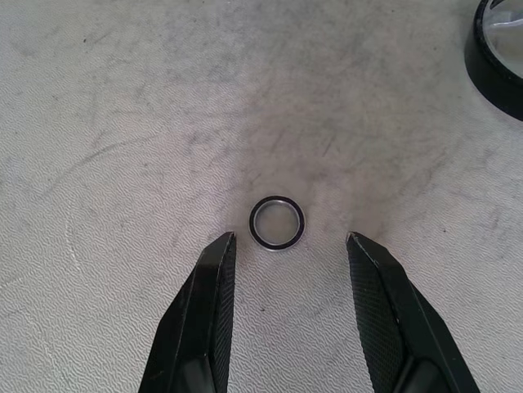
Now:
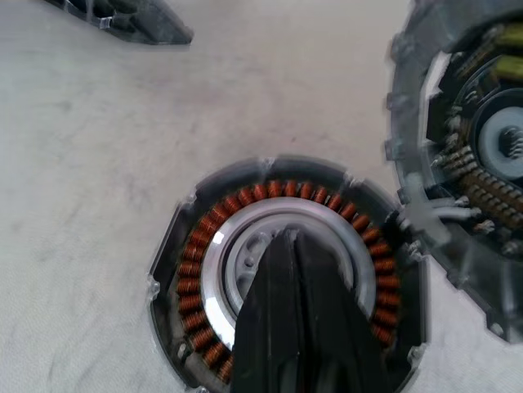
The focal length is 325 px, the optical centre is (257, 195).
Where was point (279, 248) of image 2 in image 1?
on the gripper
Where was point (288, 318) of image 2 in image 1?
on the gripper
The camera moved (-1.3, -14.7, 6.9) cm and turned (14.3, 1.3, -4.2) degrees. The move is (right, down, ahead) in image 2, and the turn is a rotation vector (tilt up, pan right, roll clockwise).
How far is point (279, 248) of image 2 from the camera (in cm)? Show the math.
Match in image 1: it moves with the camera, so can't triangulate
Depth ≈ 8.6 cm
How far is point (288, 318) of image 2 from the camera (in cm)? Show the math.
Match in image 1: it moves with the camera, so can't triangulate
Depth ≈ 6.2 cm
